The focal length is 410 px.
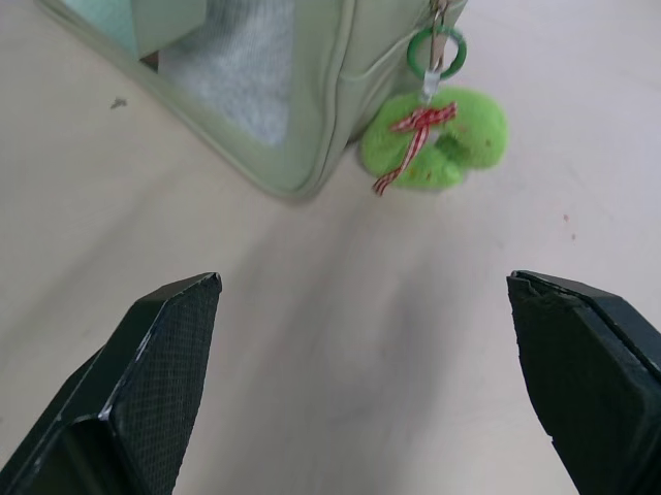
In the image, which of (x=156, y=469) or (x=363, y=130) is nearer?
(x=156, y=469)

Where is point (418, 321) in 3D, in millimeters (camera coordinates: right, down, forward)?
(42, 34, 182)

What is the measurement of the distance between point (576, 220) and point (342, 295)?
0.453ft

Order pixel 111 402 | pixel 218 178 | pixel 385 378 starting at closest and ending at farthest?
pixel 111 402 < pixel 385 378 < pixel 218 178

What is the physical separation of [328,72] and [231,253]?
3.62 inches

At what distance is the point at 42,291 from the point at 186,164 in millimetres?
89

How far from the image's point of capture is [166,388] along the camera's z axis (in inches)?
2.73

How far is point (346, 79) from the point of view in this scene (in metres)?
0.154

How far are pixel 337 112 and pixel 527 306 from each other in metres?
0.110

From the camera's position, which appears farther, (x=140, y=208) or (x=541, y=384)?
(x=140, y=208)

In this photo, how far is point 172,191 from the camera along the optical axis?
20.4cm

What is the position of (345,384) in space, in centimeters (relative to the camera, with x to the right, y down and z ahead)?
(0.8, 5.8, 16.7)

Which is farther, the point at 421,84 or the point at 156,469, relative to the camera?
the point at 421,84

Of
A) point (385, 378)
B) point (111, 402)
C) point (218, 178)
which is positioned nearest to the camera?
point (111, 402)

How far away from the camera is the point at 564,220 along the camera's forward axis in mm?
216

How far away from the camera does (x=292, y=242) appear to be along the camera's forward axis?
0.645 ft

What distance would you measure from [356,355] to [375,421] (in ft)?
0.090

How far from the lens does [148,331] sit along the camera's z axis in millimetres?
67

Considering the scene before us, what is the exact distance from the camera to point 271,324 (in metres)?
0.176

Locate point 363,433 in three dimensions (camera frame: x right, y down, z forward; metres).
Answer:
(0.015, 0.075, 0.159)

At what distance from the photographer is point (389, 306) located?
0.607ft

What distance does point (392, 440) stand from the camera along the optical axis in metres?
0.158

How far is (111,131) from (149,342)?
0.194 m
